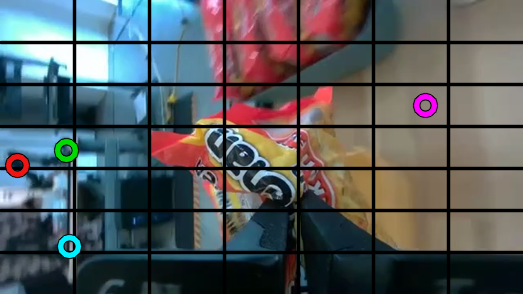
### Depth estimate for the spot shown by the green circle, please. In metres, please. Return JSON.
{"result_m": 2.34}

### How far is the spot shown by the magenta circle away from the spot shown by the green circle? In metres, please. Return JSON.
{"result_m": 2.84}

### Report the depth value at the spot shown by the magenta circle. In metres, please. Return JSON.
{"result_m": 0.24}

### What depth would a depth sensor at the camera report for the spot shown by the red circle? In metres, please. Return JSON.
{"result_m": 2.37}

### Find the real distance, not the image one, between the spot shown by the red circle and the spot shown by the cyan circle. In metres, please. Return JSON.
{"result_m": 0.92}

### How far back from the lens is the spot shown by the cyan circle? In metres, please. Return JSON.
{"result_m": 2.18}

